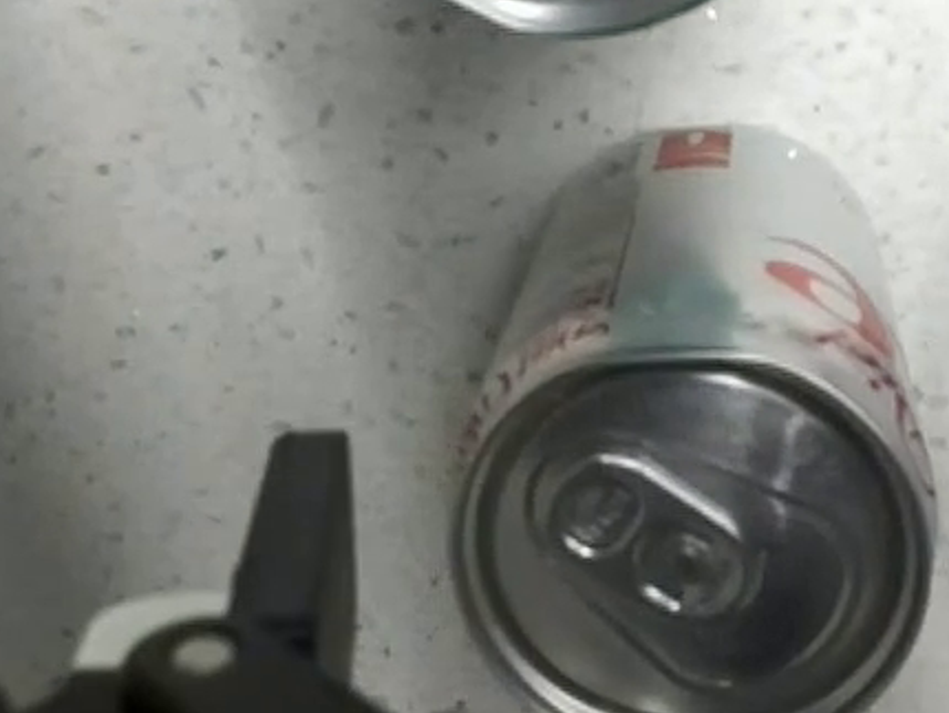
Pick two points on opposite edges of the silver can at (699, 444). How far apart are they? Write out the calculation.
Actual size ≈ 5.1 cm
Endpoints: (462, 444), (923, 444)
Size in pixels = 923 − 462 = 461 px
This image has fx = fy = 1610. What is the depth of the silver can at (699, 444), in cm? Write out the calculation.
Depth = focal length × actual size ÷ size in pixels = 1610 × 5.1 ÷ 461 = 17.8 cm
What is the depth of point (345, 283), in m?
0.29
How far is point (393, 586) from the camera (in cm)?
30.9
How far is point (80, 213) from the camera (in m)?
0.29
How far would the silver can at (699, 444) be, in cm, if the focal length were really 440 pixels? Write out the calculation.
Depth = focal length × actual size ÷ size in pixels = 440 × 5.1 ÷ 461 = 4.9 cm
